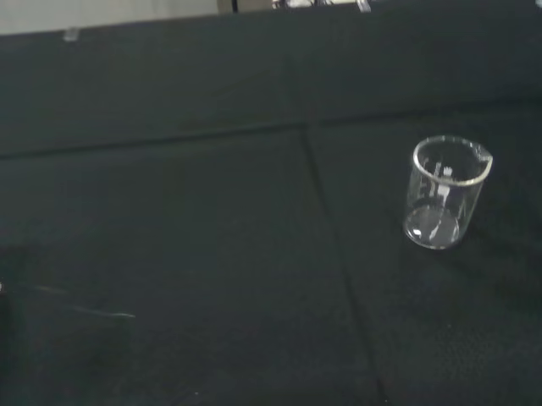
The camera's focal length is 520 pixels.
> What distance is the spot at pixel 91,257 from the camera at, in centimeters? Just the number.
55.2
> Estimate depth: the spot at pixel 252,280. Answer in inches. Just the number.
20.5
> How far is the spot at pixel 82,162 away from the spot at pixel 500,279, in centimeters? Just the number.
50.3
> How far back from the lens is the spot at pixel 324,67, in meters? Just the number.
0.782
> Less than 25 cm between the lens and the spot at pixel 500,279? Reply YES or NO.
NO.
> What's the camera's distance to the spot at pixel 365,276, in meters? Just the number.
0.517
